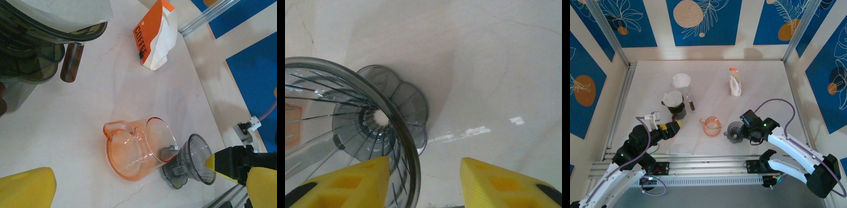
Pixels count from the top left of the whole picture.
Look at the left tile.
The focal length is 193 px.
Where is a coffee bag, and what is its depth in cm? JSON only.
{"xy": [155, 35], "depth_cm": 49.3}
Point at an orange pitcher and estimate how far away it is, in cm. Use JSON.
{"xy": [132, 152], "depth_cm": 29.2}
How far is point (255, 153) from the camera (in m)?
0.38
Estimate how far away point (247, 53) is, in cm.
79.8
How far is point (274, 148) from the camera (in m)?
0.71
